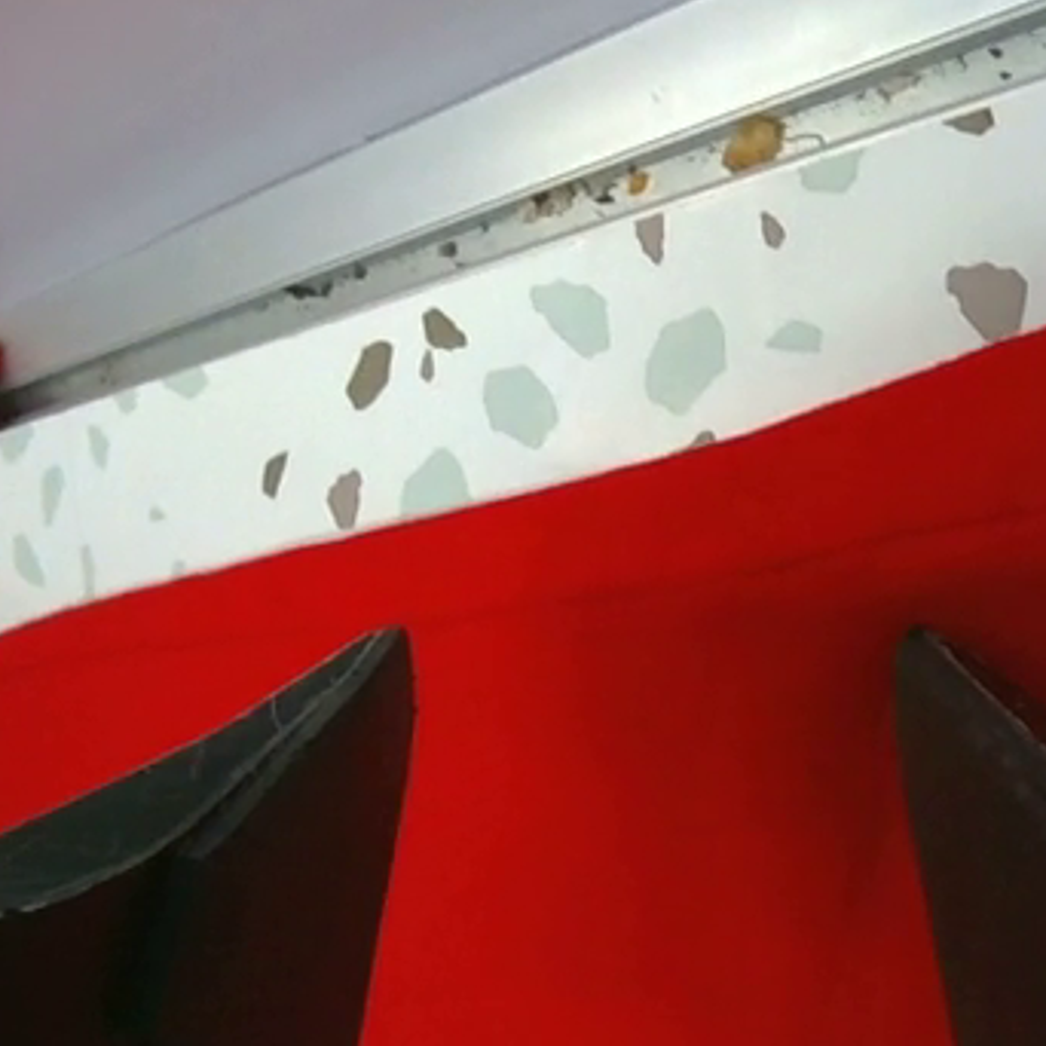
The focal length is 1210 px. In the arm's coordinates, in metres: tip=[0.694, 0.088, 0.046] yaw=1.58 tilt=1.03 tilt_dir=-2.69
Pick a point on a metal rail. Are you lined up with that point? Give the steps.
Metal rail: at (885, 22)
Going straight down, the gripper lands at: (733, 646)
Offset right in the picture ~ 0.024 m
Offset up in the picture ~ 0.079 m
Picture right, in the arm's axes = (cos(yaw), sin(yaw)) = (cos(1.58), sin(1.58)) = (-0.009, 1.000)
Picture up, in the arm's axes = (-sin(yaw), cos(yaw)) = (-1.000, -0.009)
Move = offset right * picture right + offset up * picture up = 0.024 * (-0.009, 1.000) + 0.079 * (-1.000, -0.009) = (-0.079, 0.023) m
Target = tip + move = (0.694, 0.088) + (-0.079, 0.023) = (0.615, 0.111) m
Length of the move = sqrt((-0.079)**2 + 0.023**2) = 0.082 m
Lined up (within 0.02 m)? 0.082 >= 0.02, so no
